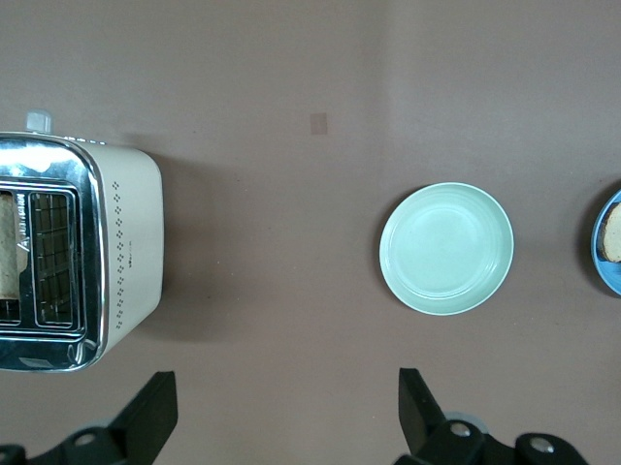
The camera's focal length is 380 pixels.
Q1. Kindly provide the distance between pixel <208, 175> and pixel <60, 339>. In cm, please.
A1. Close to 27.3 cm.

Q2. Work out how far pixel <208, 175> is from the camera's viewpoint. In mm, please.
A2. I'd say 544 mm.

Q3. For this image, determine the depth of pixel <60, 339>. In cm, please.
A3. Estimated at 38.9 cm.

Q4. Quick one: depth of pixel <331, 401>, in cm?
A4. About 60.8 cm.

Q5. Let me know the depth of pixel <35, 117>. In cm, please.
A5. That's 41.3 cm.

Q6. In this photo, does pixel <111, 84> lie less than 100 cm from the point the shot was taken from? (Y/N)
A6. Y.

